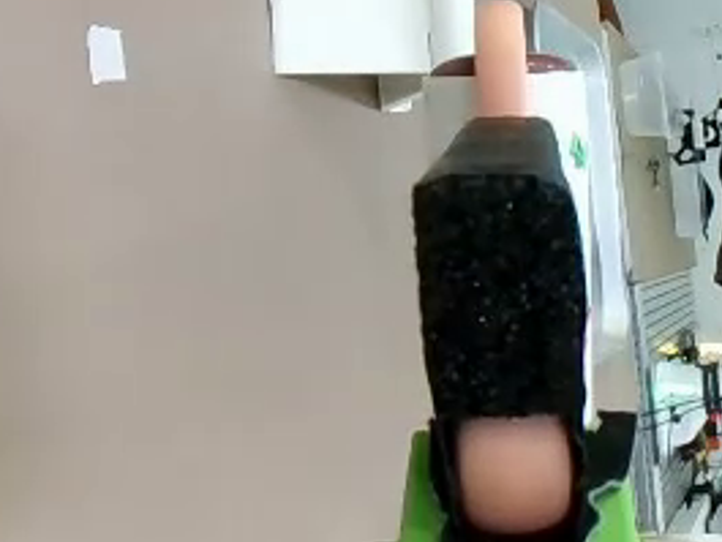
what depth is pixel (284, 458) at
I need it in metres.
0.481 m
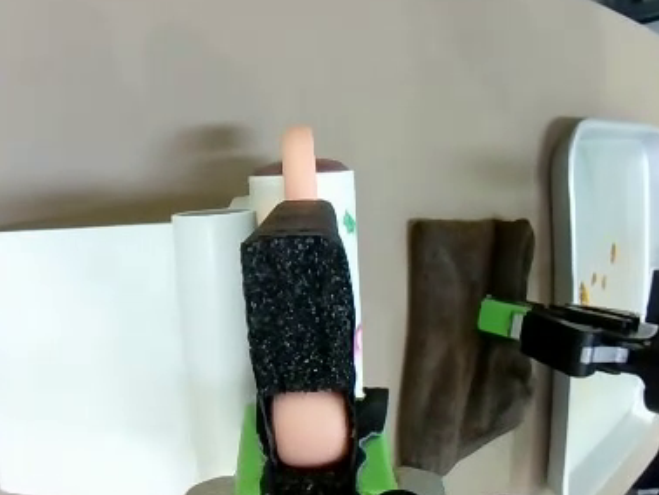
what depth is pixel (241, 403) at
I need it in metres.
0.186 m
